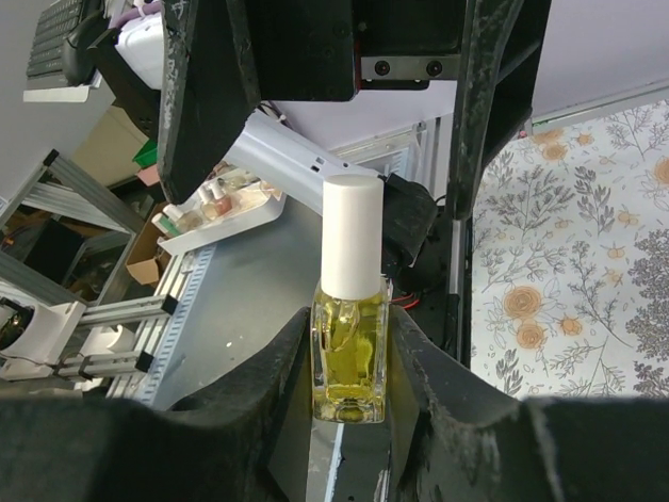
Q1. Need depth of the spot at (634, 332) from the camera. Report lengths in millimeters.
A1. Approx. 407 mm

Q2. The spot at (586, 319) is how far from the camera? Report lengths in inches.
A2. Approx. 17.2 in

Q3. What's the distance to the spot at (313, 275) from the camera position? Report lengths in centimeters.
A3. Approx. 68.0 cm

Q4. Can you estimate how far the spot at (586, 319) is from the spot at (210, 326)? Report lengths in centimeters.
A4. Approx. 53.5 cm

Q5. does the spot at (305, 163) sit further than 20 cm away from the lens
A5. Yes

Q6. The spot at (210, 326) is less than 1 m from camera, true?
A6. Yes

